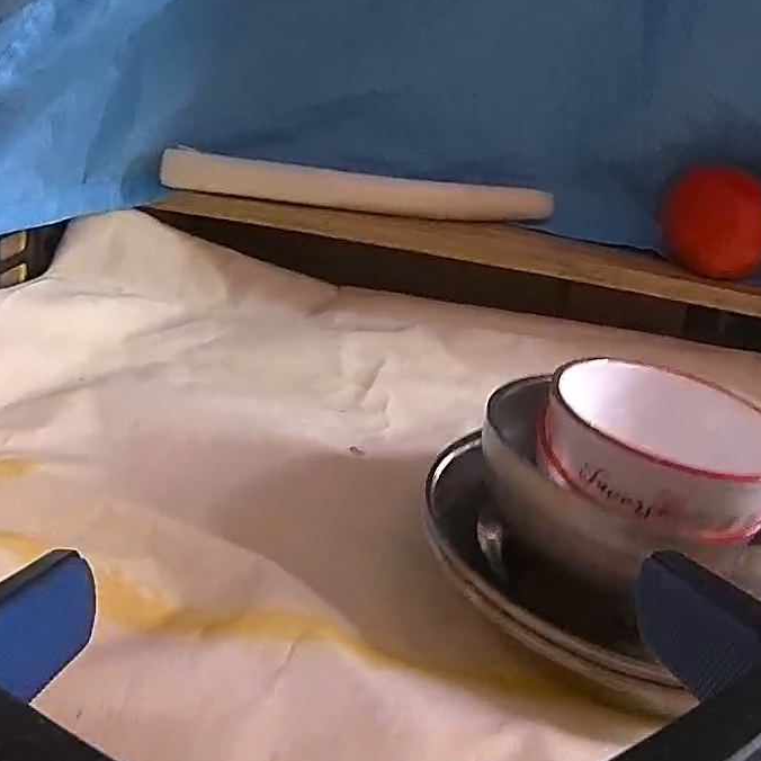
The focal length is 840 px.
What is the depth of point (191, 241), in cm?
49.6
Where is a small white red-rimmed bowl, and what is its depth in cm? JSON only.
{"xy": [652, 472], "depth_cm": 22.8}
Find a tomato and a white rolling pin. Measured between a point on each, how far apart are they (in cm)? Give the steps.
Tomato: pixel (715, 212), depth ≈ 45.5 cm
White rolling pin: pixel (202, 171), depth ≈ 46.8 cm
Offset in the image plane ≈ 29.7 cm
Depth offset = 46.8 - 45.5 = 1.3 cm
Straight-line distance = √(offset in the image plane² + depth offset²) = √(29.7² + 1.3²) = 29.7 cm
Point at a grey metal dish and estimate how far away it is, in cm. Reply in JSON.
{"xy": [558, 522], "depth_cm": 23.1}
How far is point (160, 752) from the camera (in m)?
0.172
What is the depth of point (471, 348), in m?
0.478
